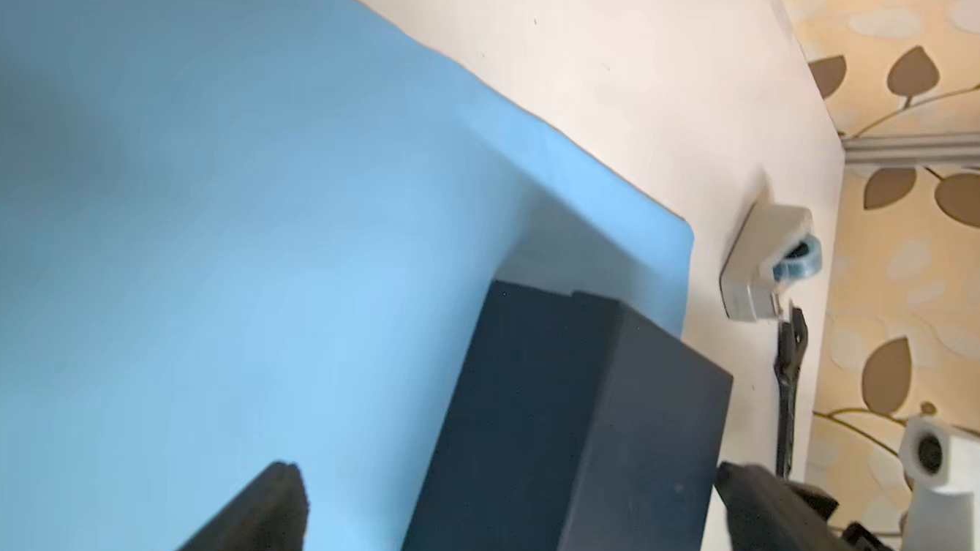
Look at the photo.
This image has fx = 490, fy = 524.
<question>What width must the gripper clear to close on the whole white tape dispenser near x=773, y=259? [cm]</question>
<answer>That'd be about 6.7 centimetres.</answer>
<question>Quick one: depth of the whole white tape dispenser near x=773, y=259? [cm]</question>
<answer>The whole white tape dispenser near x=773, y=259 sits about 43.9 centimetres away.</answer>
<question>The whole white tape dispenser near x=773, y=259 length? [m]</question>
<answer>Somewhere around 0.115 metres.</answer>
